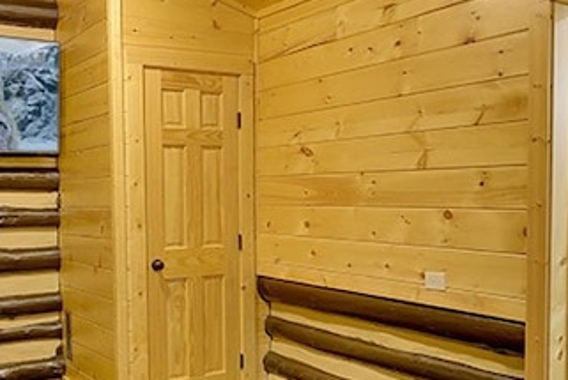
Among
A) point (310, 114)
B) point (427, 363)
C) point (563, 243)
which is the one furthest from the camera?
point (310, 114)

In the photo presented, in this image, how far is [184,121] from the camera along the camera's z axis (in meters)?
4.23

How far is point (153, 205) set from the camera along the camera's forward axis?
411 cm

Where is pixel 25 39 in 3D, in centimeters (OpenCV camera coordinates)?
(-173, -100, 469)

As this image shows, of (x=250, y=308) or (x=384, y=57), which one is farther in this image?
(x=250, y=308)

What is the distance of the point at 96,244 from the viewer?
4279mm

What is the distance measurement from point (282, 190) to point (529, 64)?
1842mm

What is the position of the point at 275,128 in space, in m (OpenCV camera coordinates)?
(-0.05, -0.38, 4.31)

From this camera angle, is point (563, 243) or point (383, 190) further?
point (383, 190)

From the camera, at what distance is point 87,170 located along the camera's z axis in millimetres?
4408

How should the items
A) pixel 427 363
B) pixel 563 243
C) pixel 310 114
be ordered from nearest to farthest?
pixel 563 243 < pixel 427 363 < pixel 310 114

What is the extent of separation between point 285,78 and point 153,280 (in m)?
1.45

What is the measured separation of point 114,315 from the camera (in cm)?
402

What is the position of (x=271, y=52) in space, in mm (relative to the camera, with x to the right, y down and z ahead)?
(-77, -852, 4350)

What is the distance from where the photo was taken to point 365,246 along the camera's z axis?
3604 millimetres

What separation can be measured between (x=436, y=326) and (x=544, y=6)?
1454 millimetres

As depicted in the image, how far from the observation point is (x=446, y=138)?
3.13 m

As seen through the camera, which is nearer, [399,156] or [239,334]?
[399,156]

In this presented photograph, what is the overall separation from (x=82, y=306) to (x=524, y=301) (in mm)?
2929

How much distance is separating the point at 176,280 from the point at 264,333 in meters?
0.73

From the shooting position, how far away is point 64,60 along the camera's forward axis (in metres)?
4.73

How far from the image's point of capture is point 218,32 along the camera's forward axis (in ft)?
14.2

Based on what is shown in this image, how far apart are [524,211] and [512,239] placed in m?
0.13
